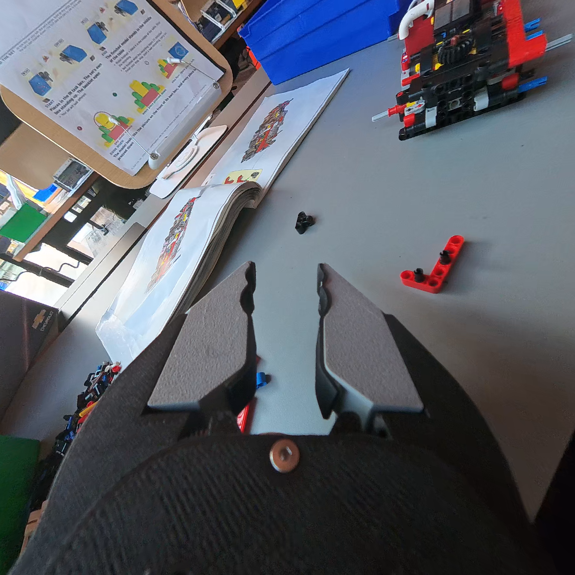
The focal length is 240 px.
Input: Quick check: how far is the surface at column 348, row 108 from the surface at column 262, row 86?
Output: ~38.0 centimeters
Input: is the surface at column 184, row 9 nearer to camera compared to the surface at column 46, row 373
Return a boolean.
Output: false
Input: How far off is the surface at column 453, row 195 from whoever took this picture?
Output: ~17.4 centimeters
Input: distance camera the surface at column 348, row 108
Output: ~31.2 centimeters
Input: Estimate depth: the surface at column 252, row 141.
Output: ~41.3 centimeters
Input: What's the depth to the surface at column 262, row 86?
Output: ~57.0 centimeters
